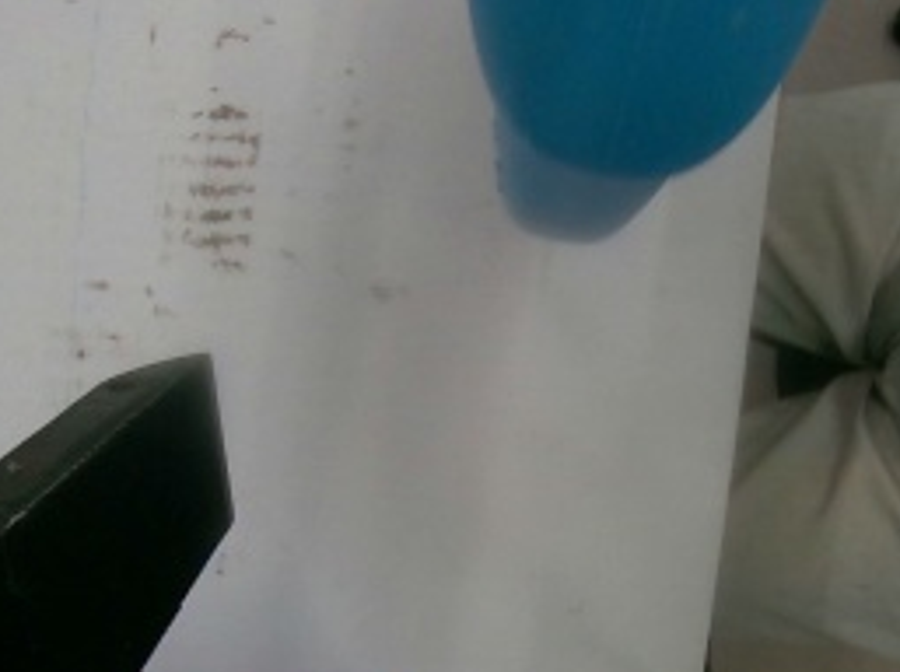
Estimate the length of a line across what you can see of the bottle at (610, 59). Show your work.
True span ≈ 4.2 cm
Edge pixels: (485, 59), (793, 59)
Span in pixels = 793 - 485 = 308 px
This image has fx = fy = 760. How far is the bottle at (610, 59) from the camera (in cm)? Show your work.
Depth = focal length · true span / span in pixels = 760 · 4.2 / 308 = 10.4 cm
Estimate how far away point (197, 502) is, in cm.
8.9
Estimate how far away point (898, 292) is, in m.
0.460
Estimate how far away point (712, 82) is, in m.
0.100
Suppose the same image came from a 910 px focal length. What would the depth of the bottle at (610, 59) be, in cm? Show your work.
Depth = focal length · true span / span in pixels = 910 · 4.2 / 308 = 12.4 cm
